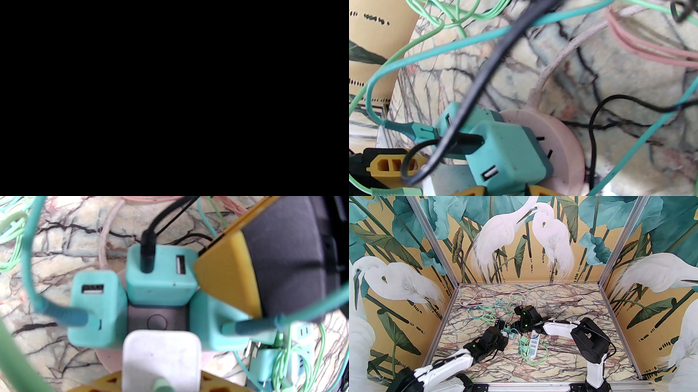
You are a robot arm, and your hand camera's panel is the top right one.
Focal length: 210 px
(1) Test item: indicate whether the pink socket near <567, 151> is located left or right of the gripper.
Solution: Right, judging by the image.
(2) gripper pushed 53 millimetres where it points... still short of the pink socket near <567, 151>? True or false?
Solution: false
